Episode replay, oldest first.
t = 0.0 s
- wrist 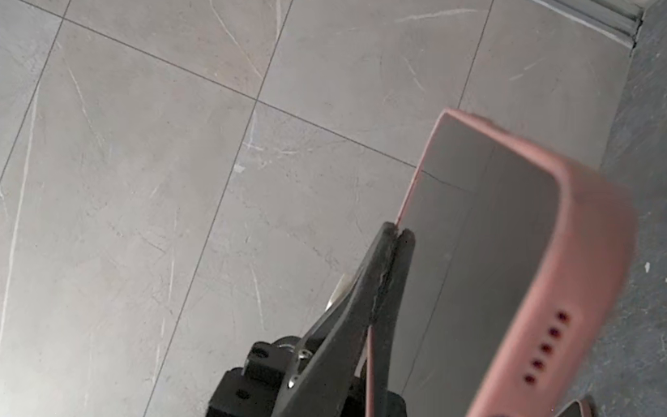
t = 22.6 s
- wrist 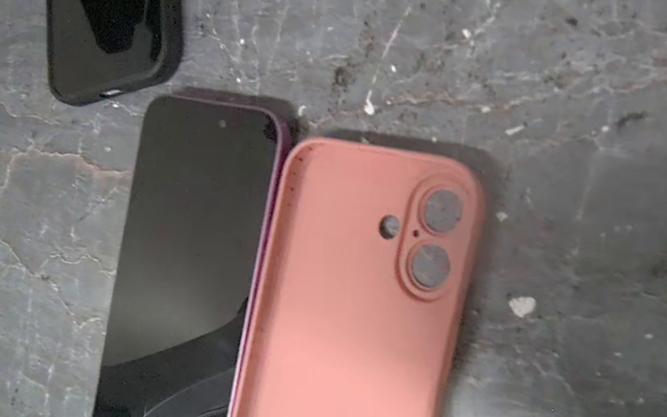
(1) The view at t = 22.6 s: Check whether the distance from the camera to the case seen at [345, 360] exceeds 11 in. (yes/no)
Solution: no
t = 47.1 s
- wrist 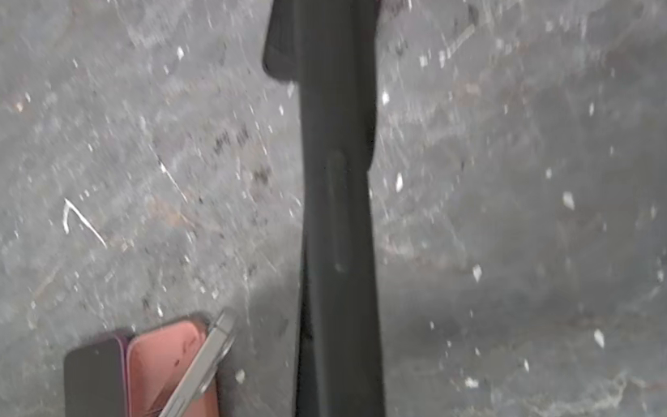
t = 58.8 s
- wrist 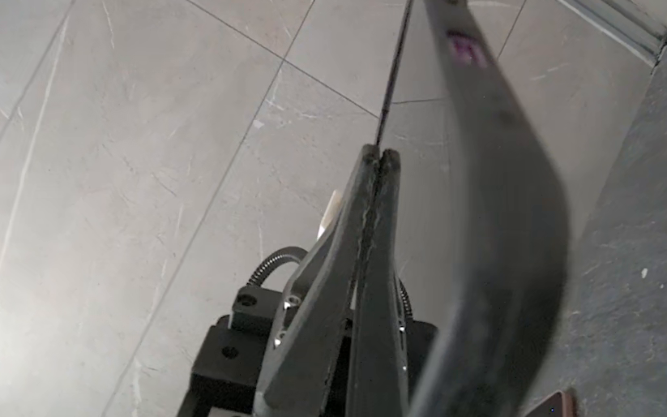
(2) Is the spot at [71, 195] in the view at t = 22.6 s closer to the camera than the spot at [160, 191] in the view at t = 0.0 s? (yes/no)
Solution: yes
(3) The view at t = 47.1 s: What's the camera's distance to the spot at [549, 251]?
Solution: 9.2 in
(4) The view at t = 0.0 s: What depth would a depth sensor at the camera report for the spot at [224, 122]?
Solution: 28.2 in
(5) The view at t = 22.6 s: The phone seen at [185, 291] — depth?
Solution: 8.7 in
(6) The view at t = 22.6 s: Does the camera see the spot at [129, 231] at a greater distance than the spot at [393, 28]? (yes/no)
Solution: yes
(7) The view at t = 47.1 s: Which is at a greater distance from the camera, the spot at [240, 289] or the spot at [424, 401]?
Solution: the spot at [240, 289]
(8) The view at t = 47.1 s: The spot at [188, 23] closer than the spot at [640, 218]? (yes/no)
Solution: no
